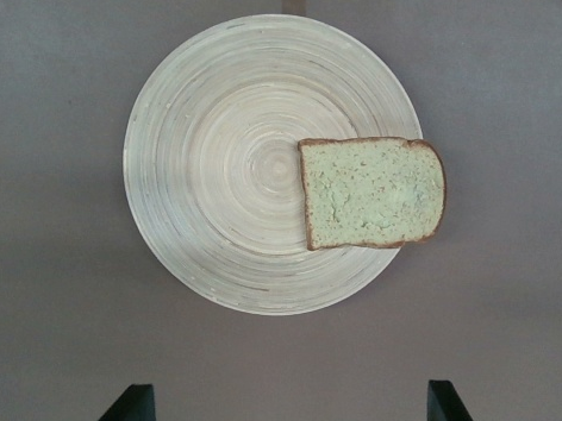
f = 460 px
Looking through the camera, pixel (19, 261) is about 22 inches away.
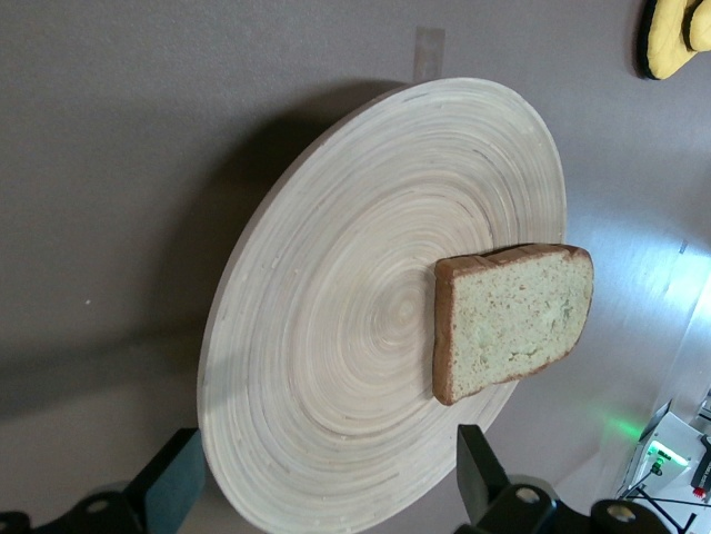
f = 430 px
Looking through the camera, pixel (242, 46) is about 7 inches away.
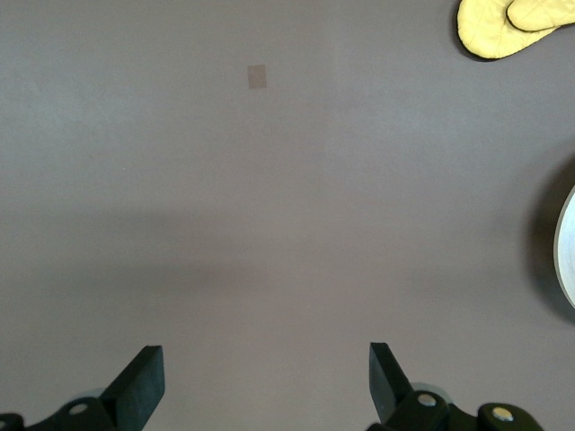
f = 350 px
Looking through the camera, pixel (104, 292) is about 20 inches away.
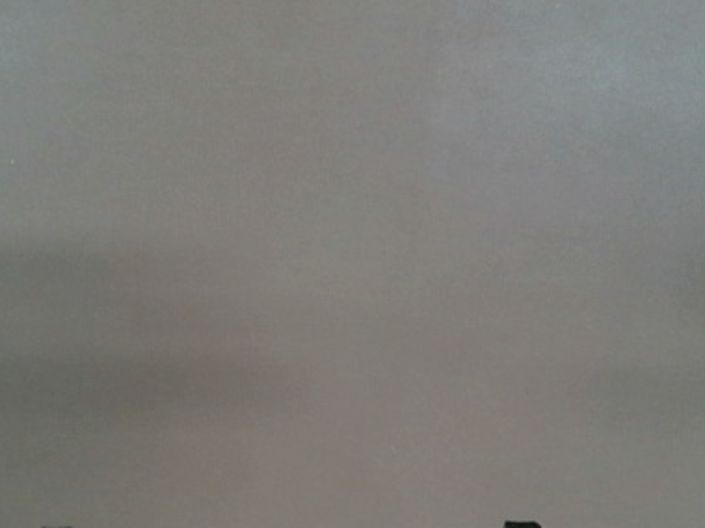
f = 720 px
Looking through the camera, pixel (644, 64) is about 19 inches away.
